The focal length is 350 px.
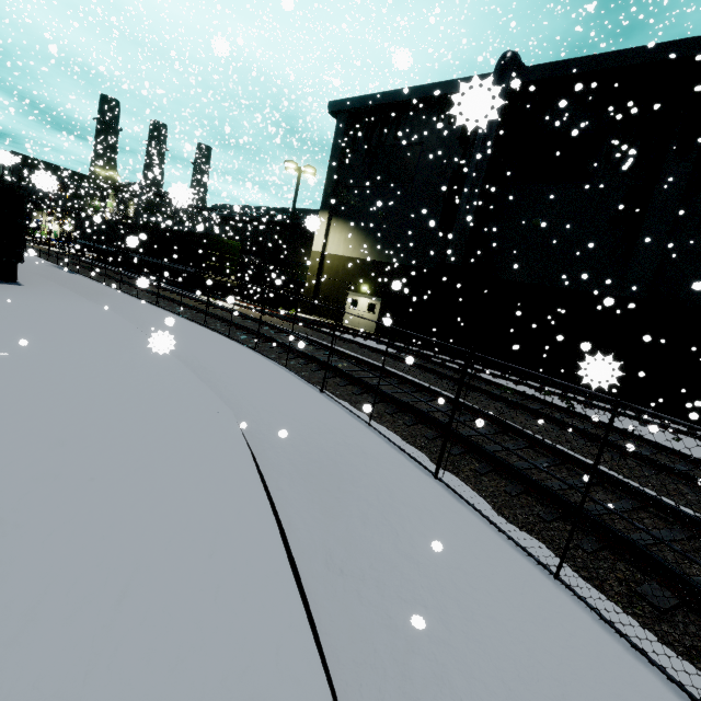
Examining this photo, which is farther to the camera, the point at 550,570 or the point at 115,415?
the point at 115,415

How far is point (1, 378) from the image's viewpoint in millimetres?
5383

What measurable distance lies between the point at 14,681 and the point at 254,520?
5.95 feet

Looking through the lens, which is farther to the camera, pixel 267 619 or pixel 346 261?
pixel 346 261

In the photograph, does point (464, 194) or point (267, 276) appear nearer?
point (464, 194)

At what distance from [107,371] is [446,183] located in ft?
70.2

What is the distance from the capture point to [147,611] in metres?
2.39

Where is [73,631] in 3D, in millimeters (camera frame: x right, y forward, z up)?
(-1725, 2186, -1752)

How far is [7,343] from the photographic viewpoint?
6953mm

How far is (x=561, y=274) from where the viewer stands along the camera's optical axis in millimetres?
18266

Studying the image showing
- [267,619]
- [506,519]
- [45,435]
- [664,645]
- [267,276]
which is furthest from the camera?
[267,276]

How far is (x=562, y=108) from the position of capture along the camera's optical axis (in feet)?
59.6

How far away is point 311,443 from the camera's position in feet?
19.9

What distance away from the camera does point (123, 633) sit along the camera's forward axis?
223 centimetres

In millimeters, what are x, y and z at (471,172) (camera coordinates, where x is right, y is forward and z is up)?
(6550, 18969, 9633)

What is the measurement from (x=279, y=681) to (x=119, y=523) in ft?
6.38

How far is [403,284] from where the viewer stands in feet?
77.4

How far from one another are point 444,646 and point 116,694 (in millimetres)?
2276

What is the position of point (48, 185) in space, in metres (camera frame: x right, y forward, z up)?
(-1.57, 1.83, 0.86)

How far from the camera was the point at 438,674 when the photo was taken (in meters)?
2.63

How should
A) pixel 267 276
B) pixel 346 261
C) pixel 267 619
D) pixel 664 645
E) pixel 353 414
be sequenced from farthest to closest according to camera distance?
pixel 267 276 → pixel 346 261 → pixel 353 414 → pixel 664 645 → pixel 267 619

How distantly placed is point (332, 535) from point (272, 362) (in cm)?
716

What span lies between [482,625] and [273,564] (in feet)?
6.22
